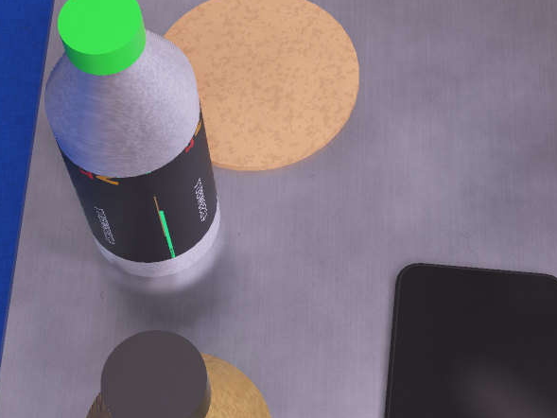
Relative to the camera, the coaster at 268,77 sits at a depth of sixty-two centimetres.
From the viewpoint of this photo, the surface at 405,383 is fifty-four centimetres away.
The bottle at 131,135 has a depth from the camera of forty-eight centimetres.
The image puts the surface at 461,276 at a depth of fifty-six centimetres.
